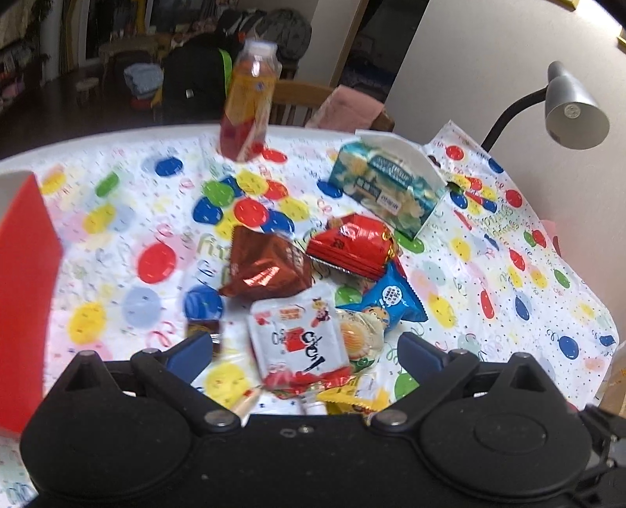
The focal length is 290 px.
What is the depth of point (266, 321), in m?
0.222
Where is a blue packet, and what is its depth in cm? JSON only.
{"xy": [387, 297], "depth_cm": 26.0}
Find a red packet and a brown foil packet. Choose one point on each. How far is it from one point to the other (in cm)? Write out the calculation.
Red packet: pixel (351, 242), depth ≈ 28.6 cm
Brown foil packet: pixel (265, 265), depth ≈ 24.0 cm
Offset in the image plane ≈ 8.1 cm
Depth offset = 28.6 − 24.0 = 4.6 cm
Total distance = √(offset in the image plane² + depth offset²) = √(8.1² + 4.6²) = 9.3 cm
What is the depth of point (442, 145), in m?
0.622
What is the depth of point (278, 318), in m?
0.222
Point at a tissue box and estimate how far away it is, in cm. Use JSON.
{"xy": [387, 188], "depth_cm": 37.7}
